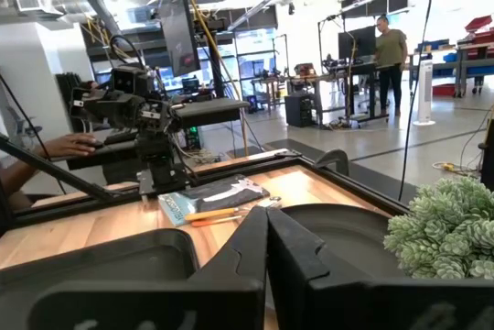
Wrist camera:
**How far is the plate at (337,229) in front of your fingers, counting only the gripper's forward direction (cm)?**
~31.3cm

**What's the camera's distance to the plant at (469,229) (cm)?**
~24.3cm

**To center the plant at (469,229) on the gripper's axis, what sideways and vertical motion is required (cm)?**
right 18.1cm; down 7.8cm

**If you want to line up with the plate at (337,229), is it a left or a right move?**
right

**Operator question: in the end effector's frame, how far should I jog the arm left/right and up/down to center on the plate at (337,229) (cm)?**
right 14.6cm; down 20.3cm

